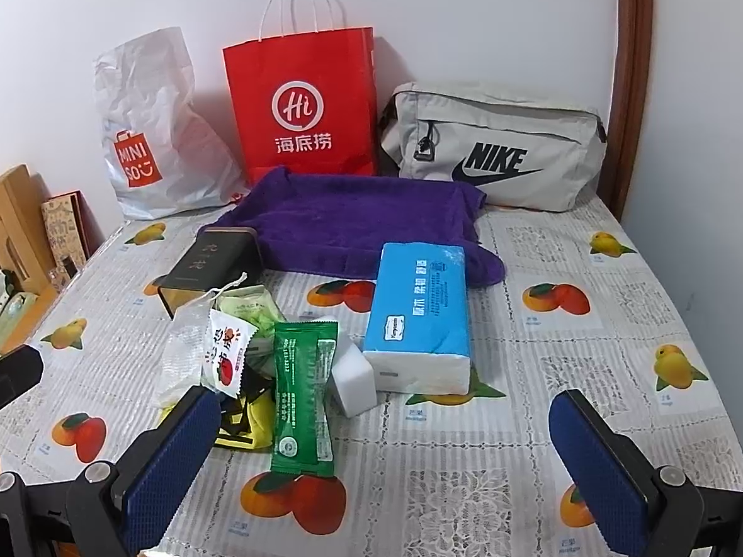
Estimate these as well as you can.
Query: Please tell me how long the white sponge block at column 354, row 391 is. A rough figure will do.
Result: It comes to about 68 millimetres.
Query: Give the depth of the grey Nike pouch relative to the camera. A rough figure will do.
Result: Depth: 547 millimetres.
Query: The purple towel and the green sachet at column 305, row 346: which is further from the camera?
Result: It would be the purple towel.
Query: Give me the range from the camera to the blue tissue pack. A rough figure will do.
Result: The blue tissue pack sits about 320 millimetres away.
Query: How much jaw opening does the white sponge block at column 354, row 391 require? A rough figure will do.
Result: Around 33 millimetres across.
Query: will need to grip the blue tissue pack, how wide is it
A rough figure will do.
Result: 84 millimetres, roughly.
